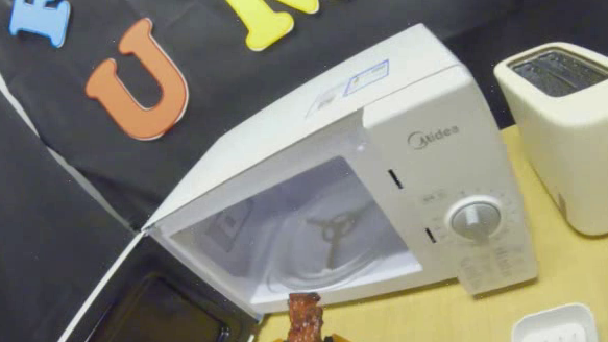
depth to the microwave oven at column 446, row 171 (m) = 0.210
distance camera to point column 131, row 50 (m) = 0.723
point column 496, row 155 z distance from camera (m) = 0.194
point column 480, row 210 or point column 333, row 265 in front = point column 480, row 210
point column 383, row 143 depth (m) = 0.212
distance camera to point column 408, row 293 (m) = 0.358
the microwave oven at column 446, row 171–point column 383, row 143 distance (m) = 0.048
